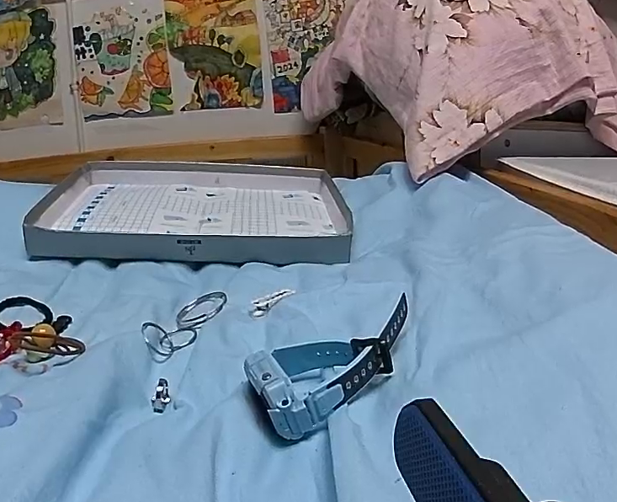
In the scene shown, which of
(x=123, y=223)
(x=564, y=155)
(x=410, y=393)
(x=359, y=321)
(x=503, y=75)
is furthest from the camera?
(x=564, y=155)

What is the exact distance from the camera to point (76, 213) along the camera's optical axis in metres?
0.599

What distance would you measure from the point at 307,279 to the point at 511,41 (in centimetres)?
52.0

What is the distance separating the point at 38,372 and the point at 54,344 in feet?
0.132

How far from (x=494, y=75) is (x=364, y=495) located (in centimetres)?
64.6

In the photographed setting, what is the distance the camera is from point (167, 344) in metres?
0.365

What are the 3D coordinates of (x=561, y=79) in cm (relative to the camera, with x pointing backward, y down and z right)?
(-71.8, -25.9, 41.5)

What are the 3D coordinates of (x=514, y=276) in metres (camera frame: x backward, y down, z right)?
(-0.362, 0.018, 0.154)

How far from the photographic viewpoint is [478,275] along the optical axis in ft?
1.266

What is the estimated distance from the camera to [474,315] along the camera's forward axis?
33.0 centimetres

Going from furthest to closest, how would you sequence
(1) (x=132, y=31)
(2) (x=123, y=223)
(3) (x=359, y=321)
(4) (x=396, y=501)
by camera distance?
(1) (x=132, y=31), (2) (x=123, y=223), (3) (x=359, y=321), (4) (x=396, y=501)

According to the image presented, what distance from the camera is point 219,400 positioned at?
295 mm

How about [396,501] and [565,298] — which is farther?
[565,298]

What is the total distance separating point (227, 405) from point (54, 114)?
131.4 centimetres

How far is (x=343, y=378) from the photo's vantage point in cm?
26.8

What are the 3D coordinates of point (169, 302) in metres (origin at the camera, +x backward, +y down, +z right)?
(-0.424, 0.044, -0.116)

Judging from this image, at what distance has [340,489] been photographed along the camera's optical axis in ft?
0.678

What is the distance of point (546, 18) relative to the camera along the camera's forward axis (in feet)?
2.338

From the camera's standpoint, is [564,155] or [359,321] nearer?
[359,321]

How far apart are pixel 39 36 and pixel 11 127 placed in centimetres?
28.3

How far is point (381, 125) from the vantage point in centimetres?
116.2

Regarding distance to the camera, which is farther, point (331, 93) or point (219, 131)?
point (219, 131)

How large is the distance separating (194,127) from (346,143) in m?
0.427
